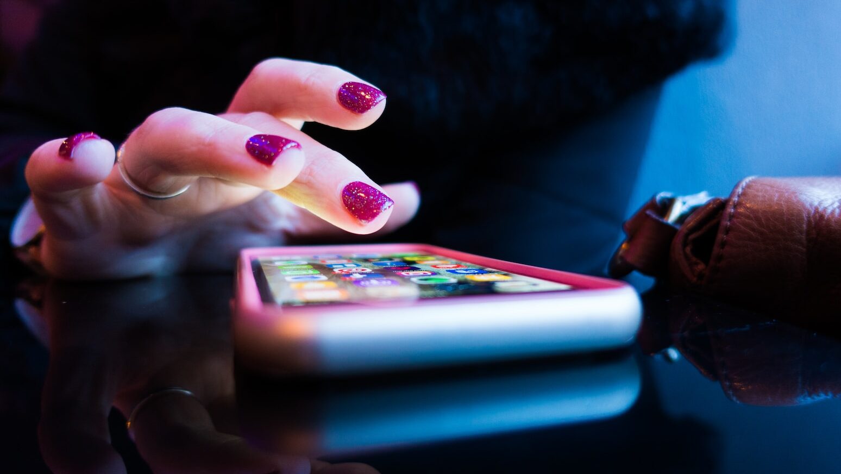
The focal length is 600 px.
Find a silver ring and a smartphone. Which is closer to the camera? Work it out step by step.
Silver ring: pixel (139, 188), depth ~ 16.1 cm
Smartphone: pixel (414, 311), depth ~ 8.9 cm
Compare the depths: 8.9 < 16.1
Closer to the camera: smartphone
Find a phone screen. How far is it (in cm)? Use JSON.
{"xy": [383, 279], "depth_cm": 12.1}
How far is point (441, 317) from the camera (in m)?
0.090
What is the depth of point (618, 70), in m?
0.229
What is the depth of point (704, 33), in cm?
21.7
